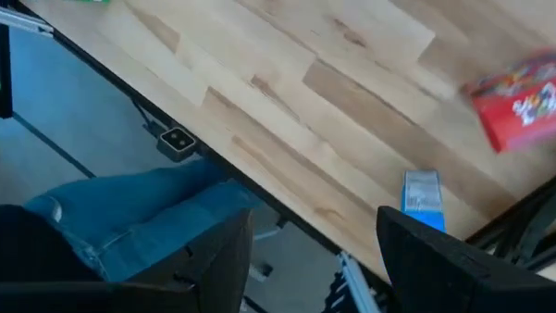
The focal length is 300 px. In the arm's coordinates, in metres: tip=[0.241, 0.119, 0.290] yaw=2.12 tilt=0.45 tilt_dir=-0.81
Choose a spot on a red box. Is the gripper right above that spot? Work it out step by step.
Red box: pixel (525, 98)
Where the gripper would land: (408, 82)
Gap right in the image ~ 0.092 m
Gap up in the image ~ 0.014 m (measured in the arm's xy plane; from this camera angle, the point appears below the landing spot)
Image right, in the arm's axes = (cos(yaw), sin(yaw)) = (cos(2.12), sin(2.12)) = (-0.522, 0.853)
Image up, in the arm's axes = (-sin(yaw), cos(yaw)) = (-0.853, -0.522)
Move = gap right * image right + gap up * image up = 0.092 * (-0.522, 0.853) + 0.014 * (-0.853, -0.522) = (-0.060, 0.071) m
Goal = tip + move = (0.241, 0.119) + (-0.060, 0.071) = (0.181, 0.190) m
Distance to move = sqrt((-0.060)**2 + 0.071**2) = 0.093 m
Lined up (within 0.02 m)? 0.093 >= 0.02, so no
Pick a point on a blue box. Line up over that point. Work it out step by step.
Blue box: pixel (420, 194)
Where the gripper would land: (408, 82)
Gap right in the image ~ 0.037 m
Gap up in the image ~ -0.110 m
Image right, in the arm's axes = (cos(yaw), sin(yaw)) = (cos(2.12), sin(2.12)) = (-0.522, 0.853)
Image up, in the arm's axes = (-sin(yaw), cos(yaw)) = (-0.853, -0.522)
Move = gap right * image right + gap up * image up = 0.037 * (-0.522, 0.853) + (-0.110) * (-0.853, -0.522) = (0.075, 0.089) m
Goal = tip + move = (0.241, 0.119) + (0.075, 0.089) = (0.316, 0.208) m
Distance to move = sqrt(0.075**2 + 0.089**2) = 0.116 m
Lined up before moving (within 0.02 m)? 0.116 >= 0.02, so no
